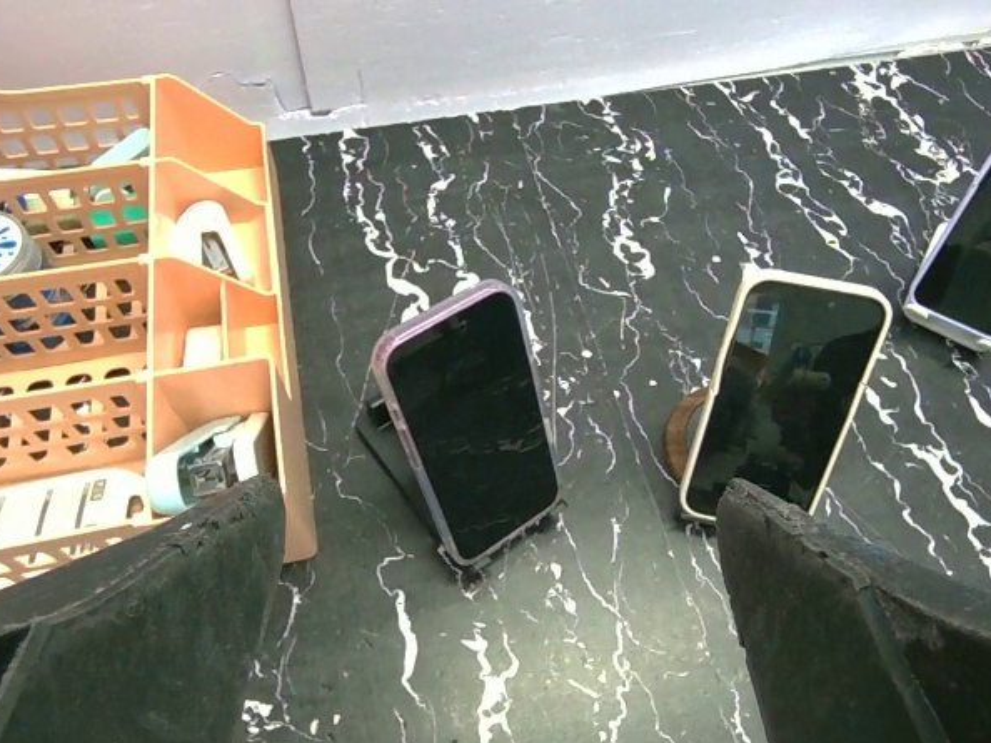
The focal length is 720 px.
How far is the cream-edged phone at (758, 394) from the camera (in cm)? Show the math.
Real size ≈ 7.8 cm
Edge pixels: (710, 375), (845, 430)
Size in pixels = √((845 − 710)² + (430 − 375)²) = 146 px
Distance from the camera = focal length × real size ÷ size in pixels = 720 × 7.8 ÷ 146 = 38.5 cm
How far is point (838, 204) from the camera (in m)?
0.581
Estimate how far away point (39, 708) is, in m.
0.072
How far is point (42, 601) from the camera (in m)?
0.082
